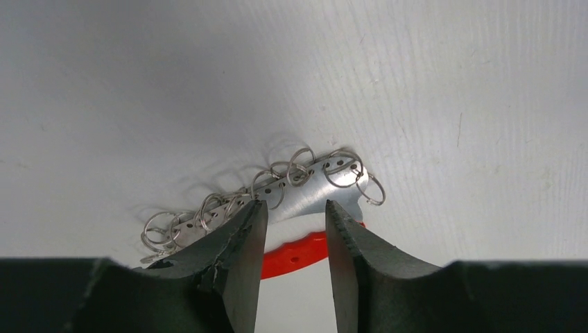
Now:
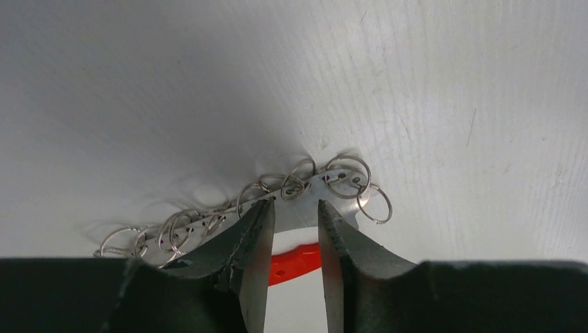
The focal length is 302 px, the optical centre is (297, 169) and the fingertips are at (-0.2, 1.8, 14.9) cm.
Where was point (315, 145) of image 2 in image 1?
[325, 141]
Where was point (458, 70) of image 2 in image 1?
[443, 80]
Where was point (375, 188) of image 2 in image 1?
[374, 180]
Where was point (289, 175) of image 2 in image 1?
[293, 164]
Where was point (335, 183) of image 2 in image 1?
[336, 171]
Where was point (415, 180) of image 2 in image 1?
[414, 177]
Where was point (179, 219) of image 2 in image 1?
[205, 204]
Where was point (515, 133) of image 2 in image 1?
[500, 136]
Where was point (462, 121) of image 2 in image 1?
[450, 123]
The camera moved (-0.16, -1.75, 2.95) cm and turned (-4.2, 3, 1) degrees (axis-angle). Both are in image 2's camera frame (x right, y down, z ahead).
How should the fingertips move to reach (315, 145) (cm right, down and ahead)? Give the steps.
In image 1: (325, 141)
Lens distortion: small
Corrected for the turn = (325, 141) rotated by (4.2, -3, -1) degrees = (309, 118)
Shift in y = 118 - 145 = -27 px
Pixels from centre = 118 - 169 = -51 px
Depth = (focal length * move down - pixels from centre * move ahead) / shift = (302 * (-1.75) - (-51) * 2.95) / (-27) = (-528.5 - (-150.45)) / (-27) = -378.05 / (-27) = 14.0 cm
Right of the camera = (x - centre x) * depth / focal length = (315 - 297) * 14.0 / 302 = 0.8 cm
Down from the camera = (y - centre y) * depth / focal length = (145 - 169) * 14.0 / 302 = -1.1 cm
Offset = (right, down, depth) - fingertips = (0.8, -1.1, 14.0) - (-0.2, 1.8, 14.9) = (1.0, -2.9, -0.9) cm
Between the fingers? no
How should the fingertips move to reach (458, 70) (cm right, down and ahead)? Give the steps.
In image 1: (443, 80)
Lens distortion: small
Corrected for the turn = (443, 80) rotated by (4.2, -3, -1) degrees = (426, 55)
Shift in x = 426 - 458 = -32 px
Pixels from centre = 426 - 297 = 129 px
Depth = (focal length * move right - pixels from centre * move ahead) / shift = (302 * (-0.16) - 129 * 2.95) / (-32) = (-48.32 - 380.55) / (-32) = -428.87 / (-32) = 13.4 cm
Right of the camera = (x - centre x) * depth / focal length = (458 - 297) * 13.4 / 302 = 7.1 cm
Down from the camera = (y - centre y) * depth / focal length = (70 - 169) * 13.4 / 302 = -4.4 cm
Offset = (right, down, depth) - fingertips = (7.1, -4.4, 13.4) - (-0.2, 1.8, 14.9) = (7.3, -6.2, -1.5) cm
Between the fingers? no
